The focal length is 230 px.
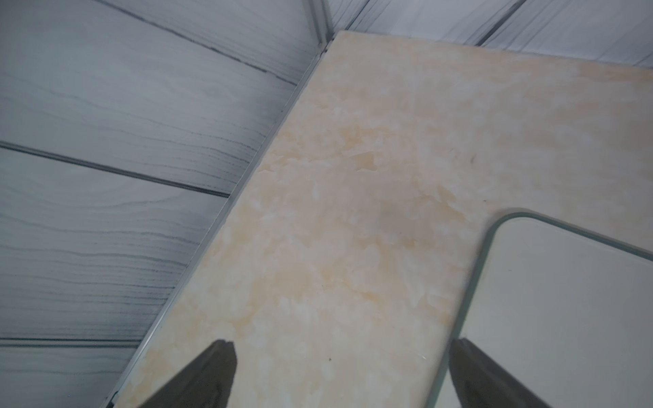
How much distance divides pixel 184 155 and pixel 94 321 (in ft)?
0.77

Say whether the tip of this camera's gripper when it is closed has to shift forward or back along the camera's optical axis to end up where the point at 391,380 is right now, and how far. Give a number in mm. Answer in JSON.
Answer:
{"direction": "forward", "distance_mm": 122}

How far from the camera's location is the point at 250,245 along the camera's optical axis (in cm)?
29.4

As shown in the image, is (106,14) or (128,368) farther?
(128,368)

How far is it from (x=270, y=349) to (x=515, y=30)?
478 millimetres

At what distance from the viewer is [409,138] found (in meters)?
0.30

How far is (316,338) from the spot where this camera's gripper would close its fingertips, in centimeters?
16.8

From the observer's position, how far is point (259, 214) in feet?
1.01

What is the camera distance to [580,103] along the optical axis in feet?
0.90

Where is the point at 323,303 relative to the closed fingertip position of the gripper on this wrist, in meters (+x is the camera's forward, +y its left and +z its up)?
(0.158, 0.006, -0.049)

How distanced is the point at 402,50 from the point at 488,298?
1.142ft

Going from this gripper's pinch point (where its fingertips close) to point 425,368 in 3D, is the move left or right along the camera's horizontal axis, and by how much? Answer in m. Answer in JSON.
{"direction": "right", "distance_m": 0.091}

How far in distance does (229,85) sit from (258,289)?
29.7cm

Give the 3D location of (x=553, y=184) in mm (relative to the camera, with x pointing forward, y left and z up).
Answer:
(249, -245, 24)

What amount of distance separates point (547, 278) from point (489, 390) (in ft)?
0.74

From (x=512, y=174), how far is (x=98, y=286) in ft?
1.73

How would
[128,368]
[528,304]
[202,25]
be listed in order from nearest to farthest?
[528,304] → [128,368] → [202,25]

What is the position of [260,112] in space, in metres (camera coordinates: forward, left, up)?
(0.401, 0.121, 0.157)

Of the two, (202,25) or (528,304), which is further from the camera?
(202,25)

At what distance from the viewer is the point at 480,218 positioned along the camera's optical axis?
0.25m

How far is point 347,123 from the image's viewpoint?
0.33 meters

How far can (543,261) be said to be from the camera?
225 millimetres

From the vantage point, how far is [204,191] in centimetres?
36.0

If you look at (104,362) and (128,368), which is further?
(104,362)

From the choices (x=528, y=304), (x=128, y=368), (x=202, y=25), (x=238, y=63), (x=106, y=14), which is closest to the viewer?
(x=528, y=304)

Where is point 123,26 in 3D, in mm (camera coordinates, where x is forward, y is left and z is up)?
(257, 232, 192)

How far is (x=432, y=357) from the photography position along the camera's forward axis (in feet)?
0.71
